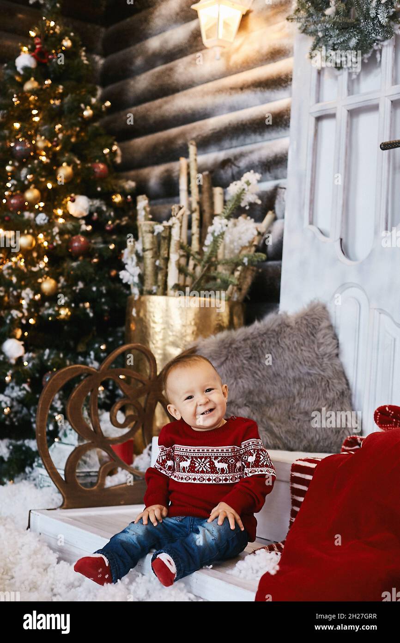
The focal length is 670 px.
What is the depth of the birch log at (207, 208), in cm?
328.1
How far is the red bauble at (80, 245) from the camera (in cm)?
330.9
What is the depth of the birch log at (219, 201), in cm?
319.3
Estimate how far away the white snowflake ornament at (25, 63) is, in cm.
333.6
